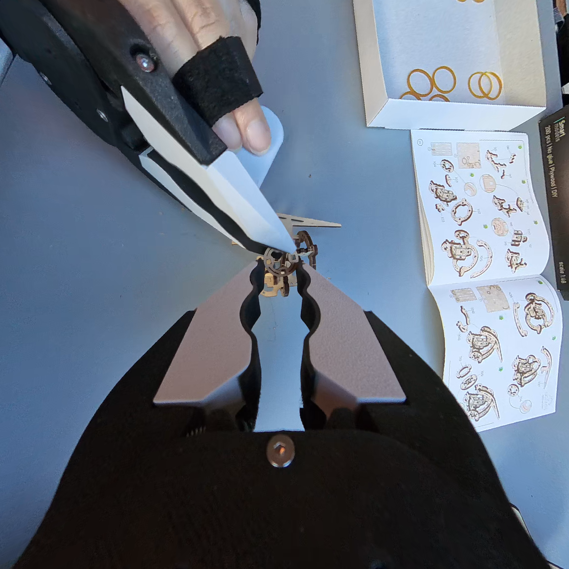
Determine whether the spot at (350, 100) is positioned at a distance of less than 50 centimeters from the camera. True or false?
true

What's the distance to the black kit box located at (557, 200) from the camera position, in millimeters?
256 millimeters

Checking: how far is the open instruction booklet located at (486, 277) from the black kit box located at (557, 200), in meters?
0.121 meters

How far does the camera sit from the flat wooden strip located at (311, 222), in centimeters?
19.2 centimeters

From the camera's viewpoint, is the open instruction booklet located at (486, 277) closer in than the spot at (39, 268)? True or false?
false

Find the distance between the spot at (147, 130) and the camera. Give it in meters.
0.110 meters

